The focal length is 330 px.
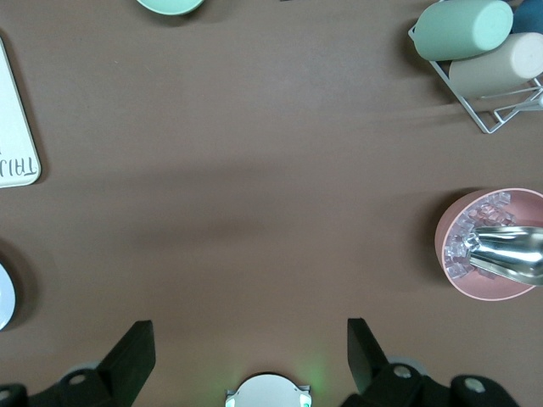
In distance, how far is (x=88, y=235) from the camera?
2.031 feet

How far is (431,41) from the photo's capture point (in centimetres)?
45.3

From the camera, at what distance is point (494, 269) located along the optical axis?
0.547 metres

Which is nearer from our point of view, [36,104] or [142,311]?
[36,104]

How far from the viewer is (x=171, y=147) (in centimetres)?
57.7

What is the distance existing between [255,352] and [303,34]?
2.012 ft

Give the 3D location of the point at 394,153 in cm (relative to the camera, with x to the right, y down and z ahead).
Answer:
(21.3, -9.1, 57.8)

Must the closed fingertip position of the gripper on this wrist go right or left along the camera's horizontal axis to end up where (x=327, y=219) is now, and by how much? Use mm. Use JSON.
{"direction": "right", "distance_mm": 110}

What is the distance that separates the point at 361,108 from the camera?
1.832ft

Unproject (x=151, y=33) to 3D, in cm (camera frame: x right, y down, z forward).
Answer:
(-19.8, -27.8, 52.8)

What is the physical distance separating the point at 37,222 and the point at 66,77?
0.897ft

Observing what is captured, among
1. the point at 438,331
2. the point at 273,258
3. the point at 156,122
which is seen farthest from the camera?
the point at 438,331

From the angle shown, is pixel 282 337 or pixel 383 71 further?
pixel 282 337

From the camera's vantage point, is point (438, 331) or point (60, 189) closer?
point (60, 189)

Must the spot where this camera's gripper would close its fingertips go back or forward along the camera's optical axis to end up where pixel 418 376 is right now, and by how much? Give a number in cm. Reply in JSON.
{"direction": "back", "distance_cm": 6.1}

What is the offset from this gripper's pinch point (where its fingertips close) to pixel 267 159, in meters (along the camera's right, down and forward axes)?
(0.000, -0.139, 0.419)

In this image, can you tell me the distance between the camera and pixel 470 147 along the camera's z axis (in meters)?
0.575

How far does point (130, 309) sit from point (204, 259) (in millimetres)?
192

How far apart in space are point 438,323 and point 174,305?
1.768ft

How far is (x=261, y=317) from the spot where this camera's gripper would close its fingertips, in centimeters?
52.9

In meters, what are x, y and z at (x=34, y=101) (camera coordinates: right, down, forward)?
(-0.408, -0.177, 0.555)

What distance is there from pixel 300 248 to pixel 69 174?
44.5 cm

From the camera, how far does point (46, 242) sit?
623 mm

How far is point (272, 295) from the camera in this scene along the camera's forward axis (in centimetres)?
65.3

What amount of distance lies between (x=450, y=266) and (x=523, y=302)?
0.232m

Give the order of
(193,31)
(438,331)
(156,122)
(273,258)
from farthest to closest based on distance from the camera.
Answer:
(438,331)
(273,258)
(156,122)
(193,31)

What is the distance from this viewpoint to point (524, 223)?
22.25 inches
